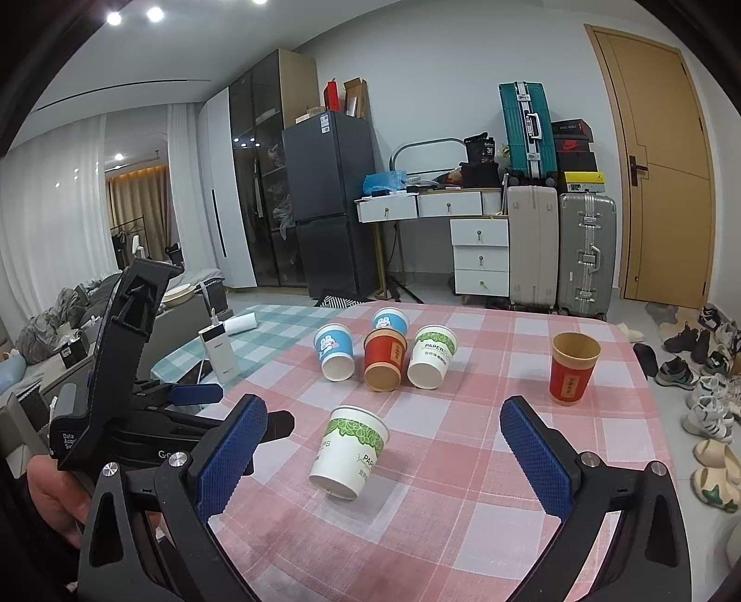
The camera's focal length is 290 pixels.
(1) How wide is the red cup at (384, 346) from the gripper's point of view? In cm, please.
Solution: The red cup at (384, 346) is approximately 6.0 centimetres in width.
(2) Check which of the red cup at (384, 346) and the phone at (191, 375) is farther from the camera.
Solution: Between the red cup at (384, 346) and the phone at (191, 375), the object deeper in the scene is the phone.
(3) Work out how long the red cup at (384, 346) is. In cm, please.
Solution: Judging from the image, the red cup at (384, 346) is about 10.3 centimetres long.
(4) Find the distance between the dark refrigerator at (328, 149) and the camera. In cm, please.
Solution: The distance between the lens and the dark refrigerator at (328, 149) is 173.0 centimetres.
